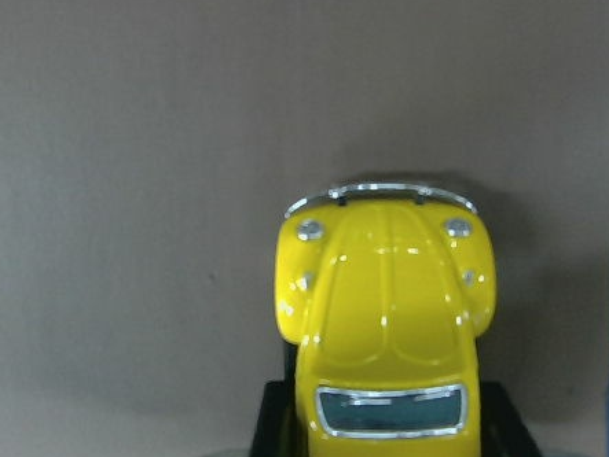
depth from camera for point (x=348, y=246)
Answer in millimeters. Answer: 134mm.
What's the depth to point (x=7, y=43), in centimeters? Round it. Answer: 15cm.
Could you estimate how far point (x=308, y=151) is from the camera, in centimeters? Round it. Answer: 15cm.
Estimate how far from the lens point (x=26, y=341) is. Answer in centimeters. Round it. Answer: 16cm.
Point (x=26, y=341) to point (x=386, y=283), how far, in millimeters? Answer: 93mm.
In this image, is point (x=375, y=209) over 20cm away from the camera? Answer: No.
